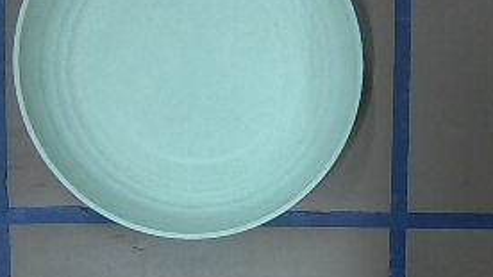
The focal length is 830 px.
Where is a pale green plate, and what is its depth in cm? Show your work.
Location: (190, 47)
Edge pixels: (15, 62), (361, 62)
Apparent size = 361 - 15 = 346 px
True size: about 19.8 cm
Distance from the camera = focal length * true size / apparent size = 830 * 19.8 / 346 = 47.5 cm
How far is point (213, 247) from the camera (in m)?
0.508
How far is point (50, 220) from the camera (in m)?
0.504
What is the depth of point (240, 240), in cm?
50.8
